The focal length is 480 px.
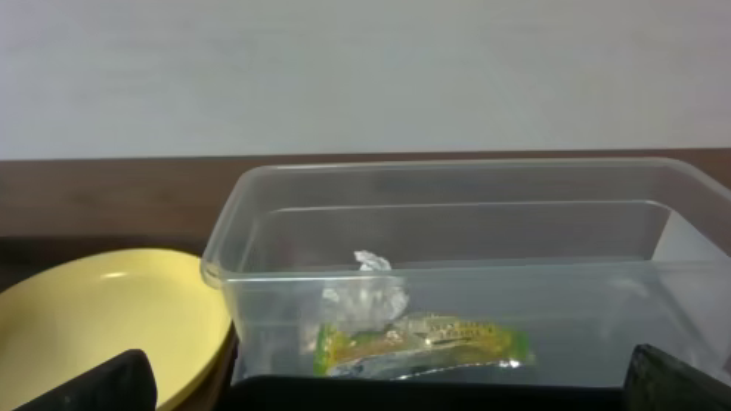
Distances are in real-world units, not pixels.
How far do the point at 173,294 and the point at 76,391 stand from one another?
1.057ft

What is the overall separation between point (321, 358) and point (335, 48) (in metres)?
0.391

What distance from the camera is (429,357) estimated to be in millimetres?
281

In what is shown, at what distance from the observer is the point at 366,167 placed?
1.110 feet

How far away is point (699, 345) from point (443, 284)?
16.7 centimetres

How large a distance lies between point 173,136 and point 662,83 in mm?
615

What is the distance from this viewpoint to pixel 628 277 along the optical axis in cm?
24.1

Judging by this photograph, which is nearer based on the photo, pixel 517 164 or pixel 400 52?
pixel 517 164

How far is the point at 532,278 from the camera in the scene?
24.2 centimetres

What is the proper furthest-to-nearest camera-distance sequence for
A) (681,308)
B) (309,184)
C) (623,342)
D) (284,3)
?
(284,3), (309,184), (623,342), (681,308)

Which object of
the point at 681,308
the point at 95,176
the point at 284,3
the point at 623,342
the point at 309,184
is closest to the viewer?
the point at 681,308

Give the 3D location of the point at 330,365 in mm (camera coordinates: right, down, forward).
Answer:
(-21, 95, 281)

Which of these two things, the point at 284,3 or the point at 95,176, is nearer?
the point at 284,3

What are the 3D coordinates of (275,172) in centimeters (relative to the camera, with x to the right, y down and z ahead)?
(-6.1, -2.3, 33.2)

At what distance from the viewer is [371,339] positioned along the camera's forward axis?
0.914 ft

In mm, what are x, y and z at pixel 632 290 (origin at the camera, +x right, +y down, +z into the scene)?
(142, 45, 248)

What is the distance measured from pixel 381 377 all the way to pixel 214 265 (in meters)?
0.113

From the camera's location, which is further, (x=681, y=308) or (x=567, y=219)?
(x=567, y=219)

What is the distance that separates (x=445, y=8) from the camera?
1.771 ft

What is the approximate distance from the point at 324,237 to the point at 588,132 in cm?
42.3

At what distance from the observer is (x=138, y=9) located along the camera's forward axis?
54.7 centimetres

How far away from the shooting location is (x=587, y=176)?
1.127ft

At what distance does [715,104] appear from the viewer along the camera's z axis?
0.588 m
